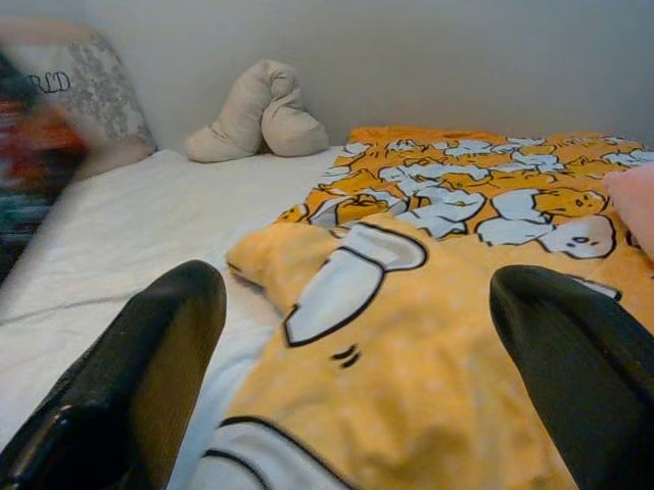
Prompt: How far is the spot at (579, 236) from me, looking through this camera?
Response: 55.1 centimeters

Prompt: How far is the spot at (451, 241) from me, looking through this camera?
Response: 57.3 centimeters

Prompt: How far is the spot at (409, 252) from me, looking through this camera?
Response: 39.3 centimeters

